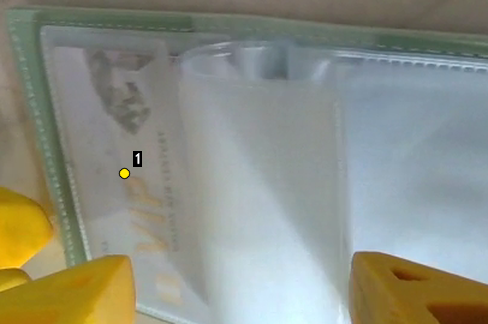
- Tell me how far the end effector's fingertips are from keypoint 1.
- 2.1 inches.
